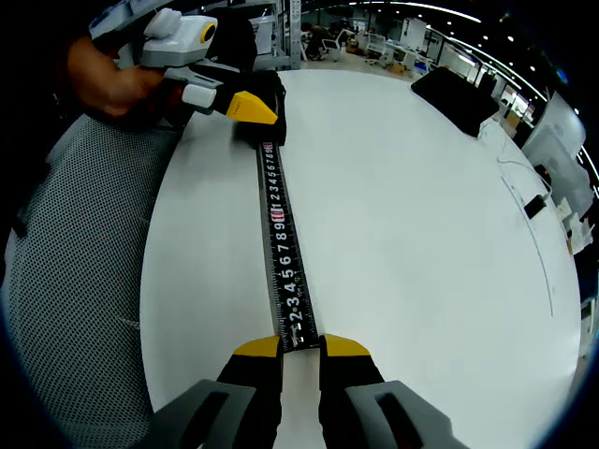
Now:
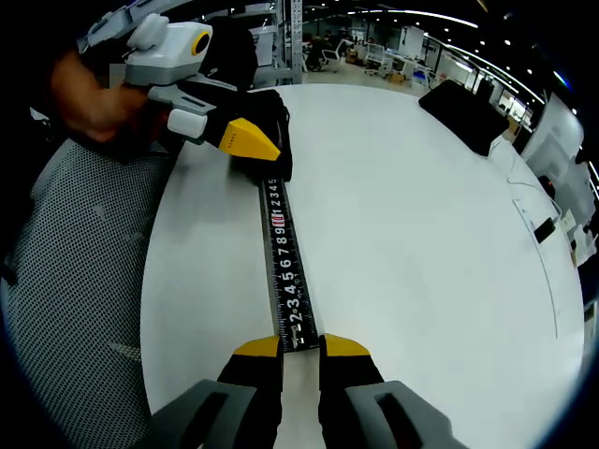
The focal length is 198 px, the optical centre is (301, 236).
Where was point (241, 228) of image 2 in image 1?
[242, 183]
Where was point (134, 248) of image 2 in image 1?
[142, 209]
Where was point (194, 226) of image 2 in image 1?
[200, 184]
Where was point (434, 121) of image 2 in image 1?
[426, 103]
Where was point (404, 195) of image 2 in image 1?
[390, 159]
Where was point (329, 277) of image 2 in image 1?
[320, 220]
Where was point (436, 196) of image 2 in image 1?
[421, 163]
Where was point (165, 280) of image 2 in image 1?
[171, 230]
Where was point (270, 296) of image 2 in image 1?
[267, 236]
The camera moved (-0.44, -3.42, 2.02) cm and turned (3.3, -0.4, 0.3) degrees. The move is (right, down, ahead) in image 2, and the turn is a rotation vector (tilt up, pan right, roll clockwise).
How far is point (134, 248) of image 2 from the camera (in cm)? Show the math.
Same point in image 1: (142, 209)
Lens distortion: too large to triangulate
Depth ≈ 16.3 cm
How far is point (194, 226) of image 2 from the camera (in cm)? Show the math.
Same point in image 1: (200, 184)
Lens distortion: too large to triangulate
Depth ≈ 16.6 cm
